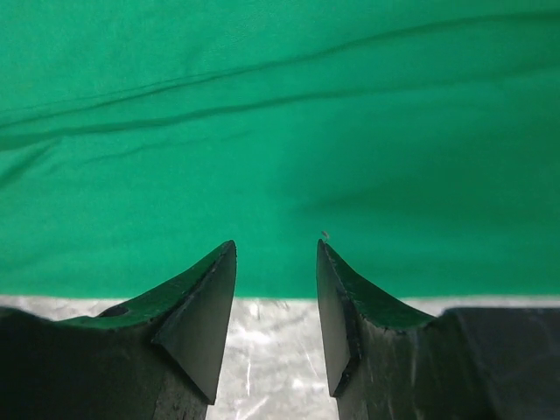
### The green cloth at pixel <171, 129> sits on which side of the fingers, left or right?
left

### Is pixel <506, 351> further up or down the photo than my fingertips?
down

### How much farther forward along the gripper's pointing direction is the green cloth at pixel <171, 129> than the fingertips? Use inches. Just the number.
2.5

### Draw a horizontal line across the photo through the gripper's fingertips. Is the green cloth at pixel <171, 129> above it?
yes

